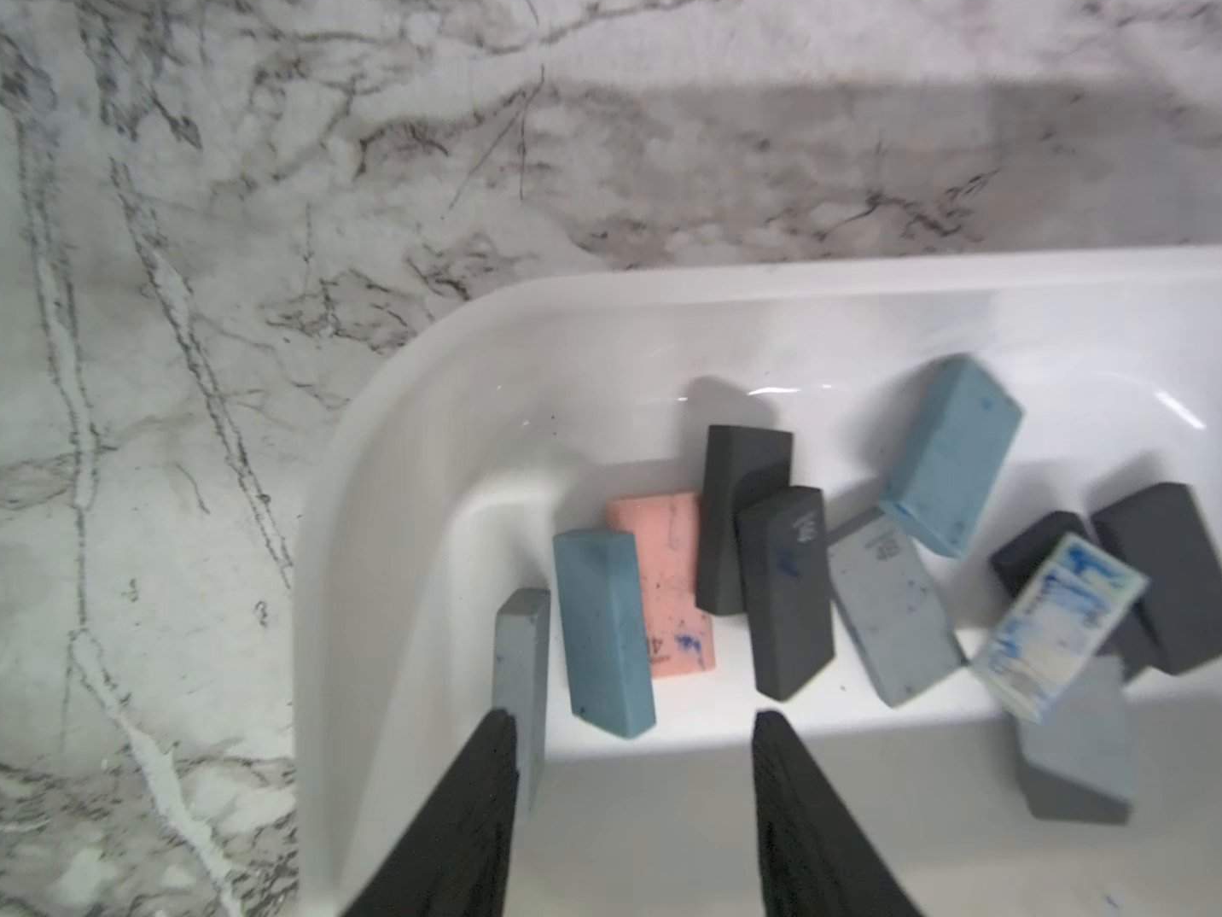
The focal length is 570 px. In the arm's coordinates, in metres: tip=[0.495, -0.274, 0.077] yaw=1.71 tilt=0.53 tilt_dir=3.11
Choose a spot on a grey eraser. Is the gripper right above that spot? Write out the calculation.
Grey eraser: at (521, 665)
Spot straight below the gripper: (609, 657)
Error right in the picture: about -0.021 m
Error up in the picture: about -0.004 m
Picture right, in the arm's axes = (cos(yaw), sin(yaw)) = (cos(1.71), sin(1.71)) = (-0.139, 0.990)
Picture up, in the arm's axes = (-sin(yaw), cos(yaw)) = (-0.990, -0.139)
Move = error right * picture right + error up * picture up = -0.021 * (-0.139, 0.990) + (-0.004) * (-0.990, -0.139) = (0.007, -0.020) m
Target = tip + move = (0.495, -0.274) + (0.007, -0.020) = (0.502, -0.294) m
Length of the move = sqrt(0.007^2 + (-0.020)^2) = 0.021 m
Lined up (within 0.02 m)? 0.021 >= 0.02, so no
